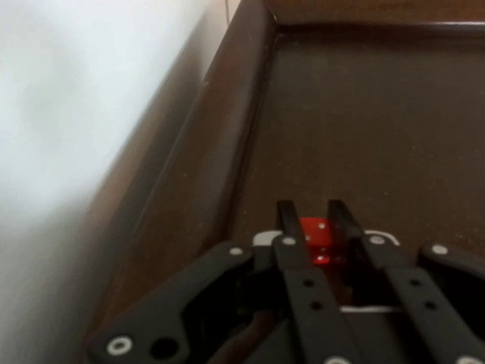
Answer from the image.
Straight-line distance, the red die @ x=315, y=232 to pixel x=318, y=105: 125 millimetres.
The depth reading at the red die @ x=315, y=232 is 154 millimetres.
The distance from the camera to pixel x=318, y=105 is 253 millimetres.
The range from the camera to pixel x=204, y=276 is 106 millimetres.
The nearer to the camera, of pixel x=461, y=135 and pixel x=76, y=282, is pixel x=76, y=282.
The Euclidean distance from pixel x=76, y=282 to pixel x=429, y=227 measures 168 millimetres.
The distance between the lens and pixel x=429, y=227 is 178 millimetres.
